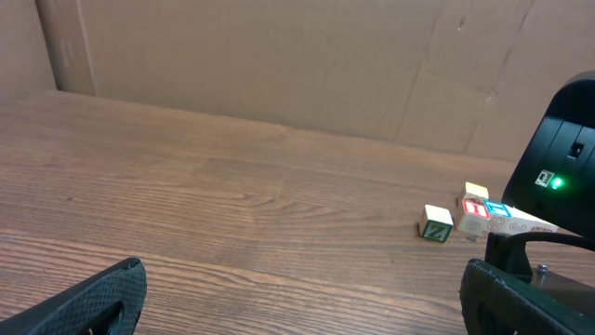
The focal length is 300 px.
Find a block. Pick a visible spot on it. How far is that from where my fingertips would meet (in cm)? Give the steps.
Where the fingertips would meet: at (295, 275), depth ≈ 9.5 cm
Block: at (437, 224), depth ≈ 36.2 cm
Forward = object depth − fingertip depth = 36.2 − 9.5 = 26.7 cm
Right of the fingertips ≈ 16.8 cm
Down from the fingertips ≈ 3.4 cm
Distance = √(forward² + right² + down²) = √(26.7² + 16.8² + 3.4²) = 31.7 cm
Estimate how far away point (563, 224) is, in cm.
13.8
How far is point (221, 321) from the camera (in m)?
0.251
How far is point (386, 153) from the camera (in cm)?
57.5
